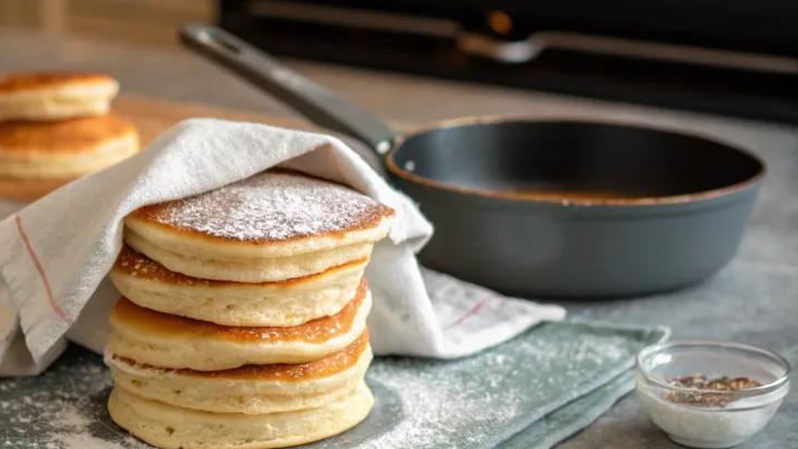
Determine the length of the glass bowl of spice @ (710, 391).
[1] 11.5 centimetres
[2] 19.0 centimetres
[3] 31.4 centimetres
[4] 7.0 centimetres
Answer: [4]
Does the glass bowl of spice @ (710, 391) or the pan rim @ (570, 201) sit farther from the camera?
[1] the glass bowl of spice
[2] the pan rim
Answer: [2]
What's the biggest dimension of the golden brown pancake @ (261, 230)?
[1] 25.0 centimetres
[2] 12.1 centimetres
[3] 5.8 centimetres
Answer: [2]
